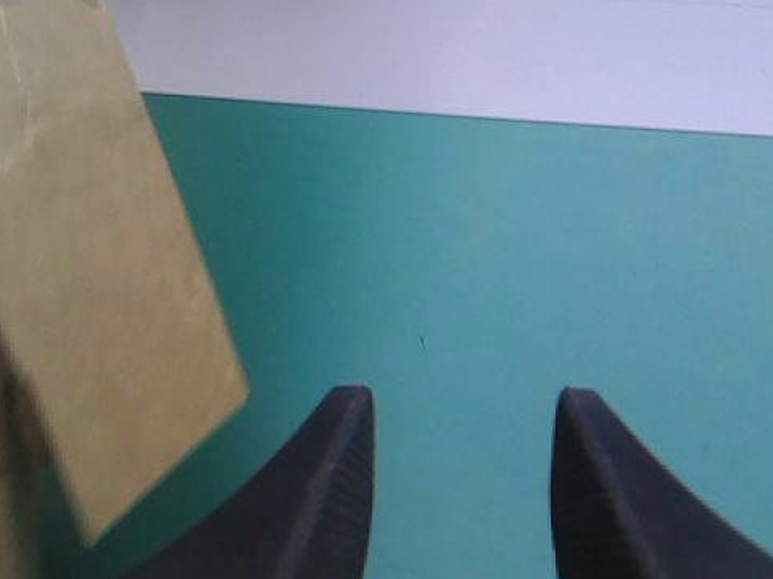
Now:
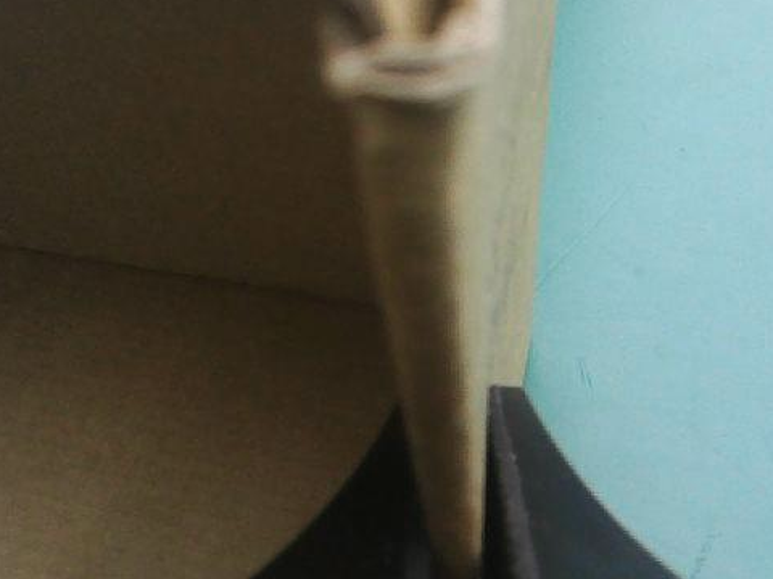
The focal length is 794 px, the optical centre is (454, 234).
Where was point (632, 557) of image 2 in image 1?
on the gripper
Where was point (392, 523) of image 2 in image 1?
on the gripper
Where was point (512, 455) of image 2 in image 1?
on the gripper
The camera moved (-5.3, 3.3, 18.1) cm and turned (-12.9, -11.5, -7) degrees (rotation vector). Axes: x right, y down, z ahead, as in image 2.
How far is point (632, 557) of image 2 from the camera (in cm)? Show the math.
Same point in image 1: it moves with the camera, so can't triangulate
Depth ≈ 7.6 cm
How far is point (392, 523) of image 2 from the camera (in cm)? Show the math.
Same point in image 1: it moves with the camera, so can't triangulate
Depth ≈ 8.1 cm
